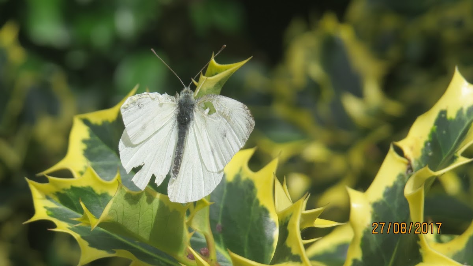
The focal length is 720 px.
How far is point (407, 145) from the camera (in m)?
0.223
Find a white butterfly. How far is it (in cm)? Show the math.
Location: (182, 140)
Opposite edges: (118, 146), (249, 133)
Apparent span = √((249 − 118)² + (146 − 133)²) = 132 px
Actual span ≈ 4.1 cm
Depth = focal length × actual span ÷ apparent span = 720 × 4.1 ÷ 132 = 22.4 cm
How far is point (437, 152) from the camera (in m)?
0.217
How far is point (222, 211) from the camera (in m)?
0.225
